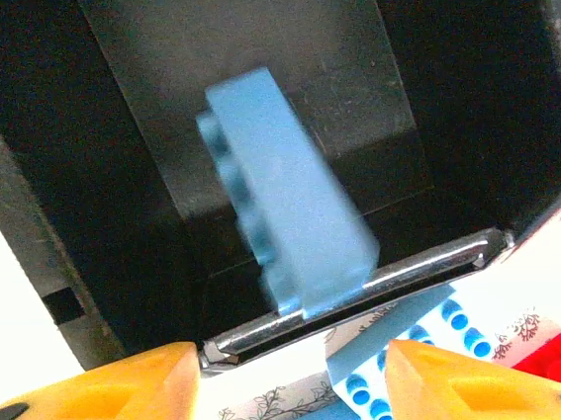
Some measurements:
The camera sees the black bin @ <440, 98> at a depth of 122mm.
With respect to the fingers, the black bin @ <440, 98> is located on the right.
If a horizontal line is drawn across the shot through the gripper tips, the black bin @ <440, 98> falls above it.
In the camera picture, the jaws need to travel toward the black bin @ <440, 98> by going up.
